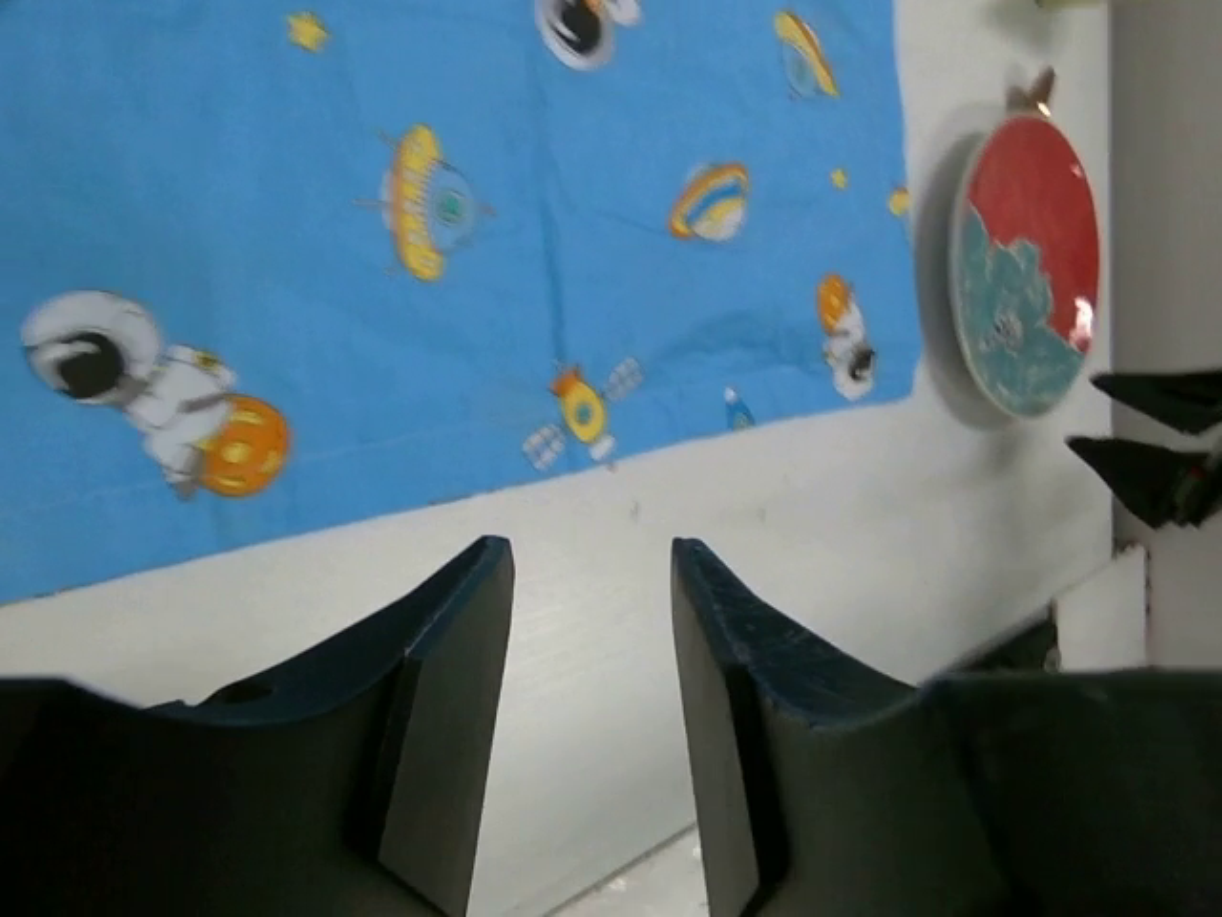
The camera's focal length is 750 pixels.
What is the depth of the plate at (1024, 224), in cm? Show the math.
Actual span ≈ 21.3 cm
Edge pixels: (1024, 113), (1024, 417)
Span in the image = 417 - 113 = 304 px
Depth = focal length * actual span / span in the image = 750 * 21.3 / 304 = 52.5 cm
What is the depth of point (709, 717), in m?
0.088
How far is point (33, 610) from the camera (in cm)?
23.3
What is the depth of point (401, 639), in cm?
9.1
